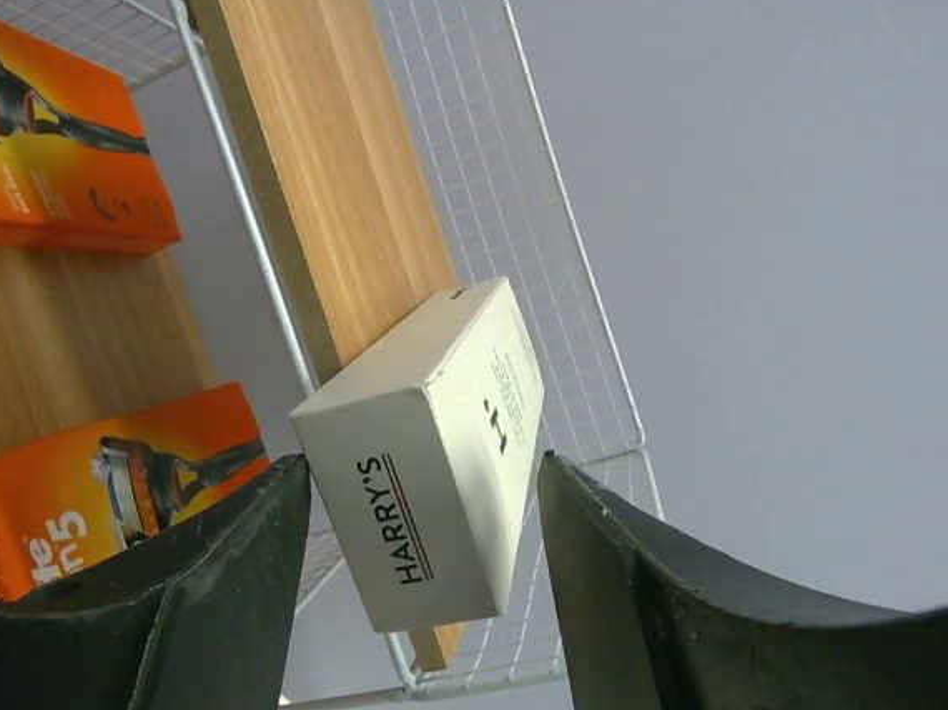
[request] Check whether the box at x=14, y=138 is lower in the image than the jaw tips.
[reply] No.
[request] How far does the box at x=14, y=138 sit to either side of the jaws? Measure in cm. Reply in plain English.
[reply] It's 18 centimeters left.
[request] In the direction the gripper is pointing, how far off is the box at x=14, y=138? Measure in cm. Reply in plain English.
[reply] Roughly 18 centimeters.
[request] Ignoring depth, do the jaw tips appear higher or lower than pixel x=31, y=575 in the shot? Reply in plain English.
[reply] In the shot, the jaw tips appear higher than pixel x=31, y=575.
